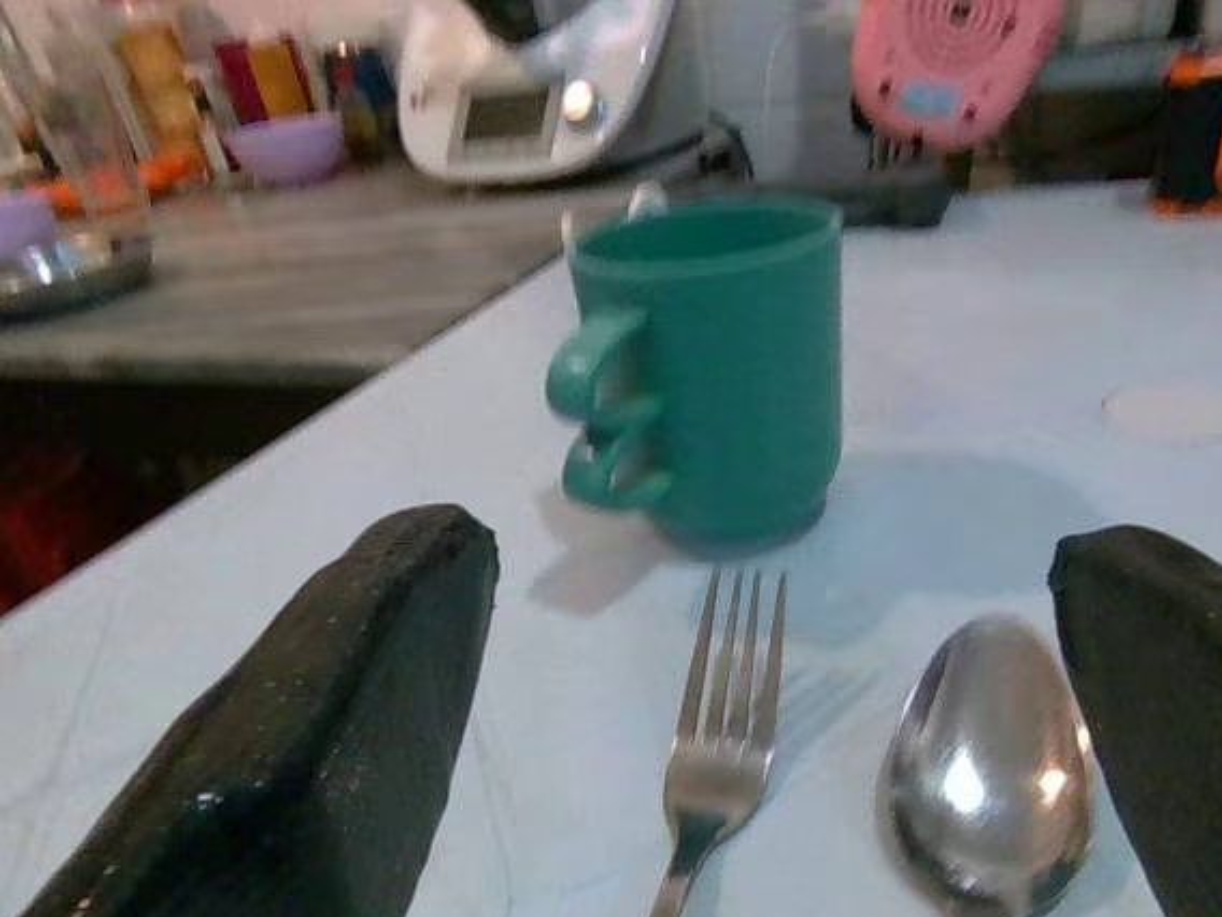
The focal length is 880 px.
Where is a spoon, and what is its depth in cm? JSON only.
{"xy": [986, 765], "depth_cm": 16.3}
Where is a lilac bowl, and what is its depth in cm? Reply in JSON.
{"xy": [289, 151], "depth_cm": 98.6}
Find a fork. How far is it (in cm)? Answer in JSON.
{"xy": [723, 737], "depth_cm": 20.5}
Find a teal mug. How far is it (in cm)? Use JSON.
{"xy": [695, 375], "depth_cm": 22.6}
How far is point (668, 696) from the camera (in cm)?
22.0
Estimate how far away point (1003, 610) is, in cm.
23.4
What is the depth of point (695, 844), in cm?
17.9
